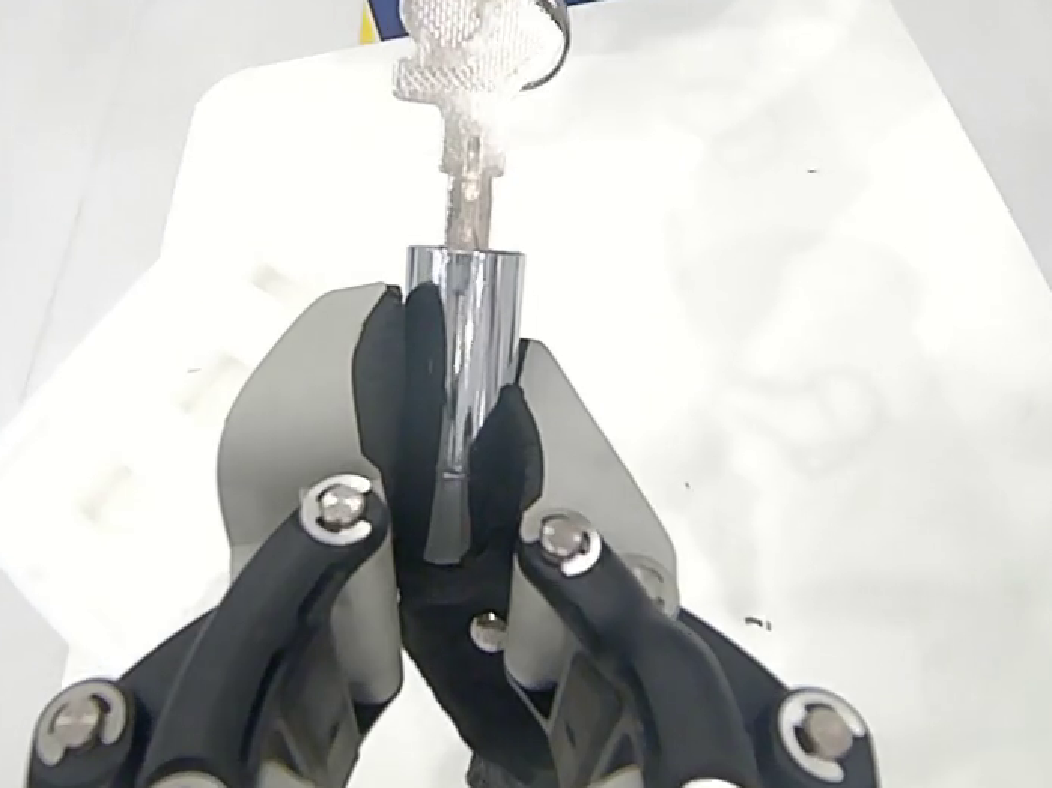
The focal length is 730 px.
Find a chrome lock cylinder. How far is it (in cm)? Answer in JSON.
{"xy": [468, 333], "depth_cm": 10.7}
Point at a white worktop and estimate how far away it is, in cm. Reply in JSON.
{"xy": [887, 453], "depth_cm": 38.6}
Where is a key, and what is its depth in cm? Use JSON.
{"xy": [480, 15], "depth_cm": 11.6}
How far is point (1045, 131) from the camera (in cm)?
118.6
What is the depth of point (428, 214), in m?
0.538
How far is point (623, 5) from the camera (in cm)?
61.4
